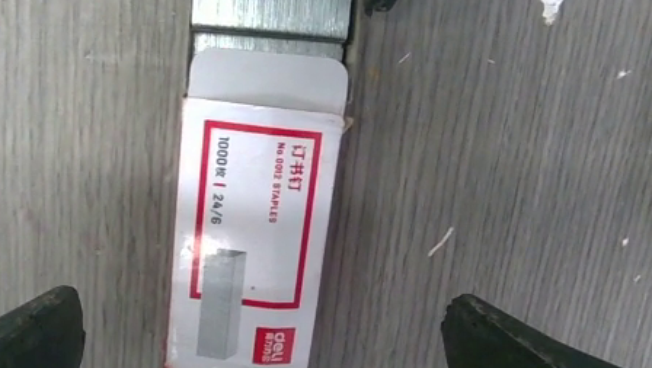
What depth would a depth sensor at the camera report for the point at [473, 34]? ~160 mm
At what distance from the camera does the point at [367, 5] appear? ~139 mm
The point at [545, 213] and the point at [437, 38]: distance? ~55 mm
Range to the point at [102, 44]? ~150 mm
